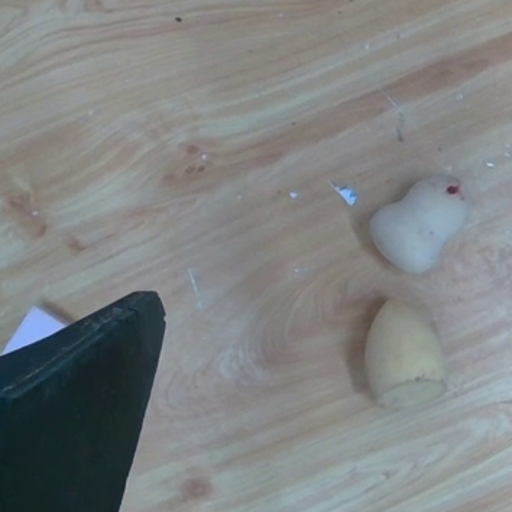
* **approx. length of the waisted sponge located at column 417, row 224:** 2.0 in
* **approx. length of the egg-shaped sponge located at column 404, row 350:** 2.1 in
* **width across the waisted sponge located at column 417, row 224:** 1.2 in
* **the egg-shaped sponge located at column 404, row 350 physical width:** 1.5 in
